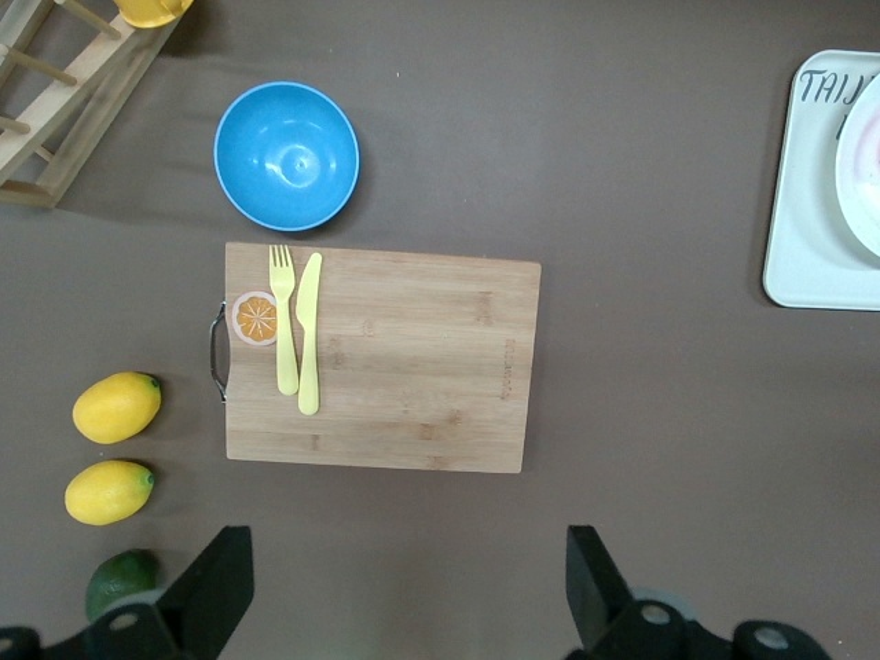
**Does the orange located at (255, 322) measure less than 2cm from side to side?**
No.

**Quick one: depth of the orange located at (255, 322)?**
55.9cm.

